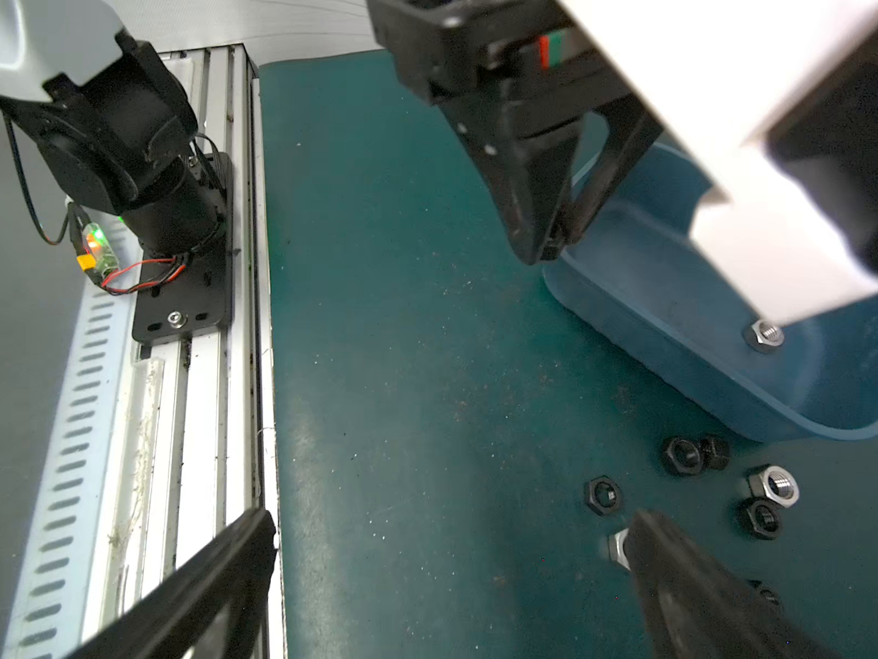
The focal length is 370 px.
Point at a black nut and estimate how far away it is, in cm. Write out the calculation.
Location: (681, 454)
Opposite edges: (661, 456), (703, 456)
Apparent size = 703 - 661 = 42 px
Physical size ~ 3.1 cm
Depth = focal length * physical size / apparent size = 370 * 3.1 / 42 = 27.3 cm
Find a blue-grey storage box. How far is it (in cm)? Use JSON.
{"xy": [633, 280], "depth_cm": 34.6}
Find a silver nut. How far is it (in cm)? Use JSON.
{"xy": [772, 484], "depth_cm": 26.2}
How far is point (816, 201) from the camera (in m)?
0.06
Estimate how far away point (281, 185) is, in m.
0.39
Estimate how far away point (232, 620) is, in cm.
8.1
